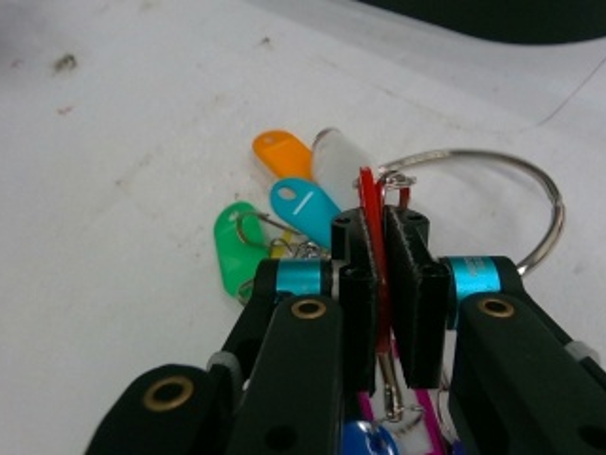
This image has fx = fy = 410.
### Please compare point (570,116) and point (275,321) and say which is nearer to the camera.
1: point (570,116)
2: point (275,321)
2

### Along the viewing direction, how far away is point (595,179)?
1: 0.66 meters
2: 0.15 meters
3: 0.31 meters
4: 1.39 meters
2

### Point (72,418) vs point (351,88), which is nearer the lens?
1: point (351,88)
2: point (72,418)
2

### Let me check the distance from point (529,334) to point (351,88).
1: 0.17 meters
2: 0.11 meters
1

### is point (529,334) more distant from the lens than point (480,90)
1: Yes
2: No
2

